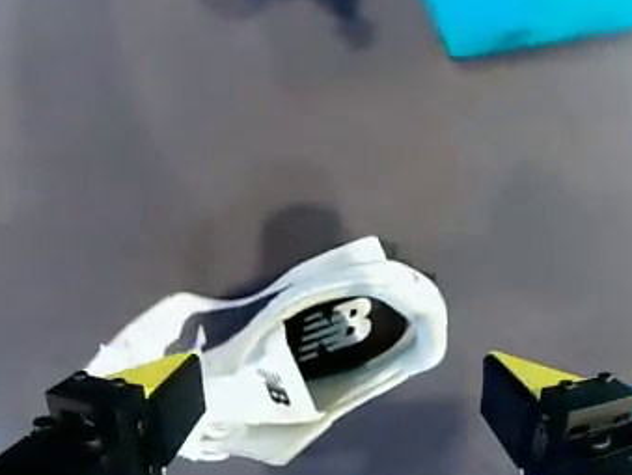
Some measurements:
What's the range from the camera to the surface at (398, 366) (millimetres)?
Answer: 214 mm.
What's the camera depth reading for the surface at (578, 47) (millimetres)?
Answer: 296 mm.
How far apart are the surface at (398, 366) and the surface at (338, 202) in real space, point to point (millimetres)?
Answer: 133 mm.
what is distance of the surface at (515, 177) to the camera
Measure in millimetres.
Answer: 301 mm.
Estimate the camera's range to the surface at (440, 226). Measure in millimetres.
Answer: 301 mm.
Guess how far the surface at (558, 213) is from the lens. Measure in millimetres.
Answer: 306 mm.
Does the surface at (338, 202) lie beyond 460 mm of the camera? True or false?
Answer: False.
